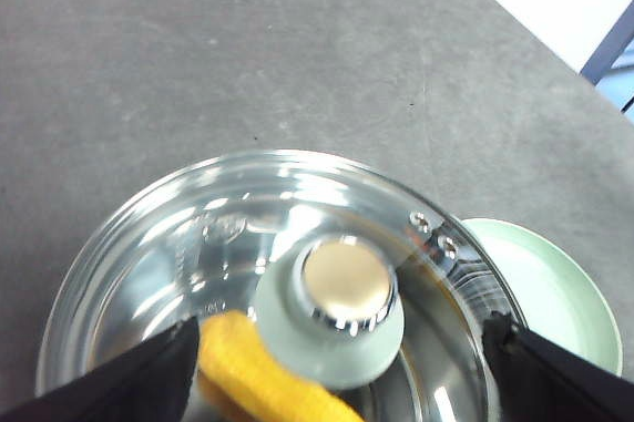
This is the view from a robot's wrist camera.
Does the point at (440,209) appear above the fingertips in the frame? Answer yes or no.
Yes.
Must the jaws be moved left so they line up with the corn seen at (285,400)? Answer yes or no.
Yes.
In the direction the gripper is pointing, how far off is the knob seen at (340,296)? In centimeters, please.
6.8 cm ahead.
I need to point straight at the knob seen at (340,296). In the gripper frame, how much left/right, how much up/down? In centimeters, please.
Move the gripper 0.1 cm to the left and 2.6 cm down.
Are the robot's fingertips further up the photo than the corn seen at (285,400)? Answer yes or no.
Yes.
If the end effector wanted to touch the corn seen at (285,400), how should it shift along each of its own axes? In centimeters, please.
The TCP reaches the corn seen at (285,400) after a tool-frame translation of 3.2 cm to the left, 11.6 cm down and 11.4 cm forward.
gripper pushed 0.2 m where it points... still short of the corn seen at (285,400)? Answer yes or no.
No.
